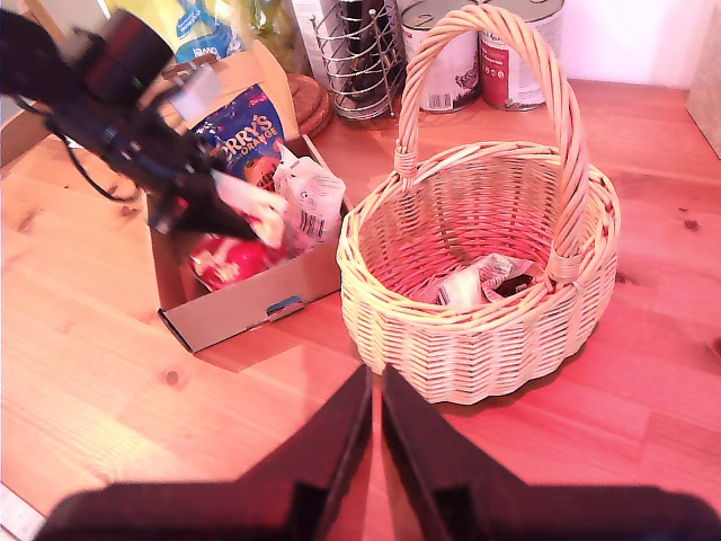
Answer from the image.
Compare the depth of the red-orange bag @ [231, 259] and the woven basket @ [473, 351]; which is closer to the camera?
[a] the red-orange bag [b] the woven basket
Answer: b
Find the distance between the pale dotted packet @ [257, 205] and the camera.
[a] 18.0 inches [b] 10.9 inches
Answer: a
distance camera pixel [147, 436]
[a] 17.5 inches [b] 35.1 inches
Answer: a
